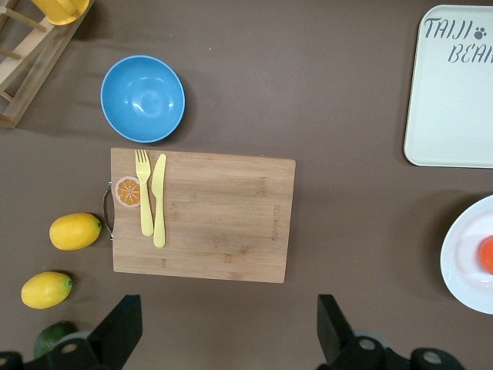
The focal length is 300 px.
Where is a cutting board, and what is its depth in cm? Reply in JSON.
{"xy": [228, 203], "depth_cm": 54.4}
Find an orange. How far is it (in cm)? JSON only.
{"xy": [127, 186], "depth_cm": 53.5}
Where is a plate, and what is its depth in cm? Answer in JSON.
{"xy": [467, 281], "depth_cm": 58.0}
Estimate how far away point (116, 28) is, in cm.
50.1
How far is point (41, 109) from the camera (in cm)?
52.4
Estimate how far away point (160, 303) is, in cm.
59.2
